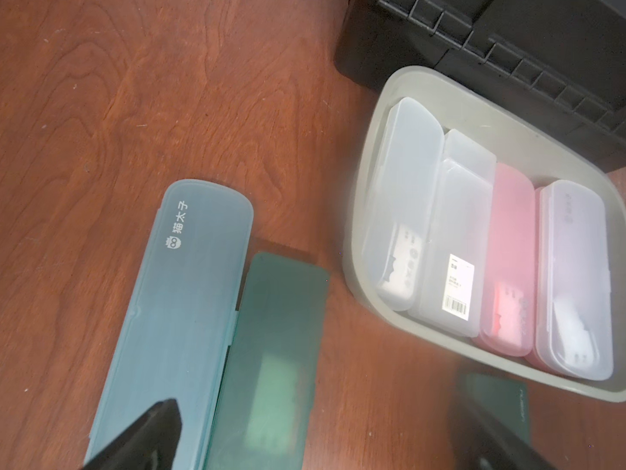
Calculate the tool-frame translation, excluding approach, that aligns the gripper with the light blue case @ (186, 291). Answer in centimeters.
10.1 centimeters left, then 4.4 centimeters down
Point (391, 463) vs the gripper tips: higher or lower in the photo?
lower
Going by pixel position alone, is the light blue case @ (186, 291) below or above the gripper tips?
above
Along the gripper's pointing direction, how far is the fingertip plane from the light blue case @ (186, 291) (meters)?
0.123 meters
